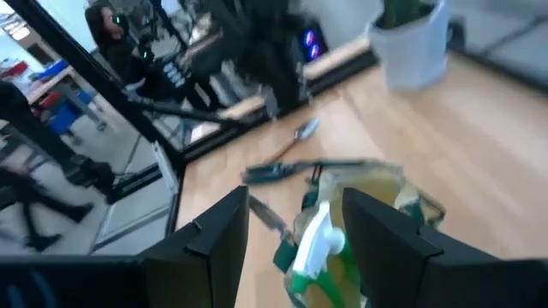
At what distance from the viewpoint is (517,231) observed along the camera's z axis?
1.057 feet

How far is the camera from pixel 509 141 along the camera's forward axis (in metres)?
0.401

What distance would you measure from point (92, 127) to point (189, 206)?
16.078 ft

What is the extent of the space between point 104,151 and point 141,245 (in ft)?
7.873

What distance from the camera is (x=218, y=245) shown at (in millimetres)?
64

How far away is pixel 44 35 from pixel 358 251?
2.439 ft

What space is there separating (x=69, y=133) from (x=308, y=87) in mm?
4790

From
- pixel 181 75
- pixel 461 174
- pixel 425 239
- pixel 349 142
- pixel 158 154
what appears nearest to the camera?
pixel 425 239

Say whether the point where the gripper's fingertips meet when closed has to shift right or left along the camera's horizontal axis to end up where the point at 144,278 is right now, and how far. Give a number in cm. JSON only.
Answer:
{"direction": "left", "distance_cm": 2.6}

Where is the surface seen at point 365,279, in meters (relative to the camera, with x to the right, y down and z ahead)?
(0.029, 0.040, 0.087)

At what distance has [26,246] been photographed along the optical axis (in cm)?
275.0

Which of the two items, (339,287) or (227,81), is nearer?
(339,287)

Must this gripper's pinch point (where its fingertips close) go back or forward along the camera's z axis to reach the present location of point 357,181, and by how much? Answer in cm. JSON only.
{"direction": "forward", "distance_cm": 20.8}

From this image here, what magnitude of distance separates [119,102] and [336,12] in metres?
3.496

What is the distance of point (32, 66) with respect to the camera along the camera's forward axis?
14.237ft

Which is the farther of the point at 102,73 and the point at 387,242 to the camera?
the point at 102,73

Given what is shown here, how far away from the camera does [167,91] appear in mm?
2066

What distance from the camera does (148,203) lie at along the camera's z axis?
2.442 meters

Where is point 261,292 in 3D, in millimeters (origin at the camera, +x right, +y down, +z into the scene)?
(-17, 214, 423)

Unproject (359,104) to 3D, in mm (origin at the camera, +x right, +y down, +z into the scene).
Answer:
(196, -107, 628)

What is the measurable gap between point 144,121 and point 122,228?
2.021 m

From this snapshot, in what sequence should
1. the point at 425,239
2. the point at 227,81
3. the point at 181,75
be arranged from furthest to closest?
the point at 227,81, the point at 181,75, the point at 425,239

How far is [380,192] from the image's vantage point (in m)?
0.298

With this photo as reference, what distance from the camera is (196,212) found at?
2.084ft

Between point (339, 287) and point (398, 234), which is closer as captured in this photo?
point (398, 234)

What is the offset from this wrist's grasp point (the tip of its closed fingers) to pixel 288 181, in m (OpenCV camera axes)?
(0.021, 0.042, 0.455)

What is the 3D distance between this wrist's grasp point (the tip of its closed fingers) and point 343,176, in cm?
23.4
